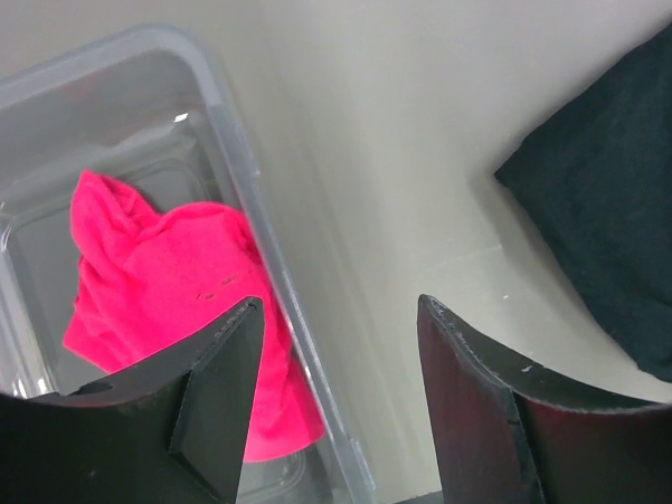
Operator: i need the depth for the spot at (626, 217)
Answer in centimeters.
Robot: I'd estimate 30.9 centimeters.
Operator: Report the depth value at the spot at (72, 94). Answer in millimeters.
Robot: It's about 307 millimeters away.
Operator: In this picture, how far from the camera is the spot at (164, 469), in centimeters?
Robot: About 6.9 centimeters.
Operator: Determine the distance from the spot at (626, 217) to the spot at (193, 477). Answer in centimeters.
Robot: The distance is about 33.3 centimeters.
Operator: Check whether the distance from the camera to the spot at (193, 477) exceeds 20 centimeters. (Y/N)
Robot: N
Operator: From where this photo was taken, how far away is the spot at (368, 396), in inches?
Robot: The spot at (368, 396) sits about 14.6 inches away.
